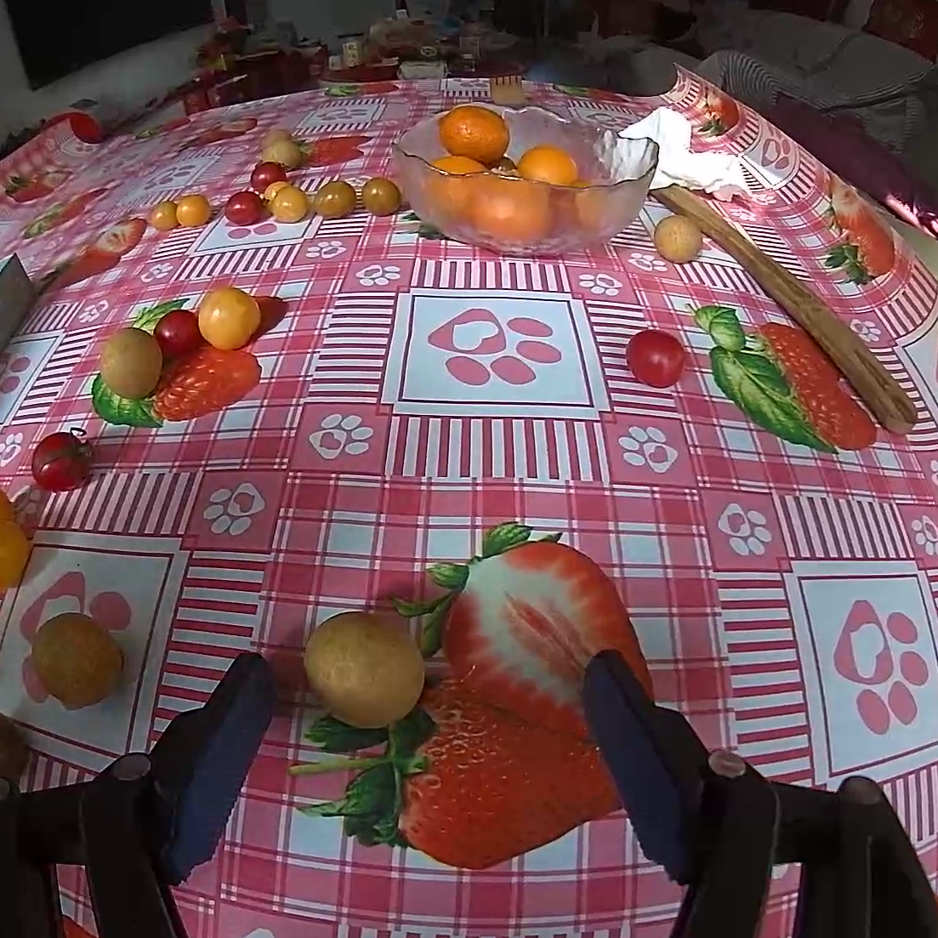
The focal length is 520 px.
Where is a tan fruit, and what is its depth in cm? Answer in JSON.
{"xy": [361, 661], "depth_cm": 10.5}
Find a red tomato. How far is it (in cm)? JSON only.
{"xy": [654, 354], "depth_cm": 15.6}
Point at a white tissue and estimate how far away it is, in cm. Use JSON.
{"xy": [716, 173], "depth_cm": 23.1}
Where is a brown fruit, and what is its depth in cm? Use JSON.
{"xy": [78, 661], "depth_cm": 10.6}
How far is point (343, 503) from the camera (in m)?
0.149
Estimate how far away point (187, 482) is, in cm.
15.6
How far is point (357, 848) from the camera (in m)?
0.102
